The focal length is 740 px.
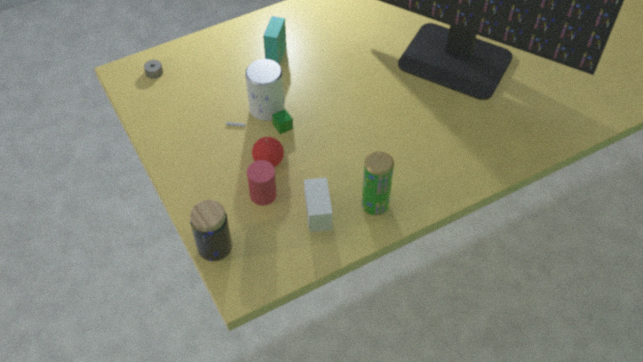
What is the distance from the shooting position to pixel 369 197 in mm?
1353

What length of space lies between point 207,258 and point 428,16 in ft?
2.294

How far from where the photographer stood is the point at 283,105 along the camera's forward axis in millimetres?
1541

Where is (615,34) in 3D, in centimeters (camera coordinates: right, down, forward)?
(67.5, -33.6, 169.9)

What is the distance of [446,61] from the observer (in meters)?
1.631

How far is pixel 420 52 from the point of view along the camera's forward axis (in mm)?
1648

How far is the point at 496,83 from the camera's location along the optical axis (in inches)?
62.69

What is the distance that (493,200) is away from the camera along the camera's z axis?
1.445 metres

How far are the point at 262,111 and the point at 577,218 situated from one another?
4.489ft

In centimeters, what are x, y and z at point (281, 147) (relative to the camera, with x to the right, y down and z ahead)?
(-7.7, -6.5, 144.5)

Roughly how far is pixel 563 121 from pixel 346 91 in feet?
1.498

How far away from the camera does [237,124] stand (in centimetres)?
153.0

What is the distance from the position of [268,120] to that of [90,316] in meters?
1.057

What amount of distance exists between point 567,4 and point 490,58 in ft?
0.865

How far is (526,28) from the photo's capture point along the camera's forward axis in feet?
4.866

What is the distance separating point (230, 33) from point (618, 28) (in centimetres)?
89.2

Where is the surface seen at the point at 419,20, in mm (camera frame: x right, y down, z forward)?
(228, -373, 1728)

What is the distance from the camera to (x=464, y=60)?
5.363 feet
